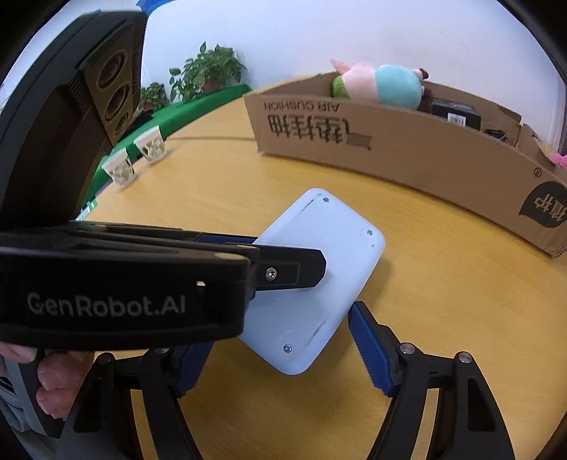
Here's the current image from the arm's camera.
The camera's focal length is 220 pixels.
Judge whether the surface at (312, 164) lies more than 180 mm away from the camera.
Yes
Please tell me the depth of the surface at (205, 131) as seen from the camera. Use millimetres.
Maybe 470 mm.
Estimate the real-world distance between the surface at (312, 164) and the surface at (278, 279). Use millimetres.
Roughly 214 mm.
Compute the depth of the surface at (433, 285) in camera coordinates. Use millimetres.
Depth: 133 mm.
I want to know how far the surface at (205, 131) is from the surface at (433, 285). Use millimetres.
558 mm or so.
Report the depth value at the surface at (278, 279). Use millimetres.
About 84 mm from the camera.
